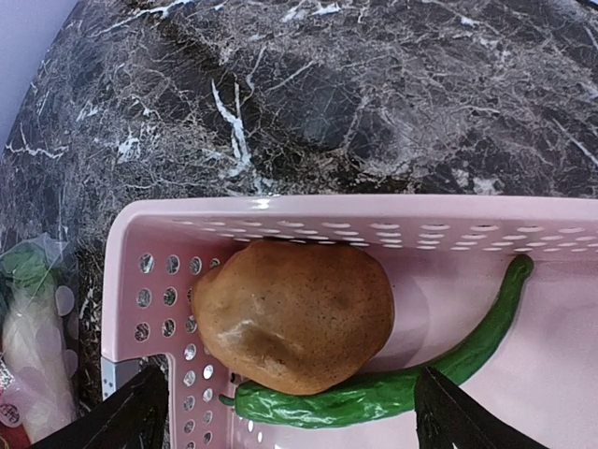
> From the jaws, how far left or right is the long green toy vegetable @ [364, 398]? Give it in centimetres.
3.2 to the right
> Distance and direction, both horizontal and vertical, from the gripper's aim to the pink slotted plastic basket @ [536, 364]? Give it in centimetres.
12.2 to the right, 2.5 down
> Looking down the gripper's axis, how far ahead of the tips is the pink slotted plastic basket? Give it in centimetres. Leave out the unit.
1.3
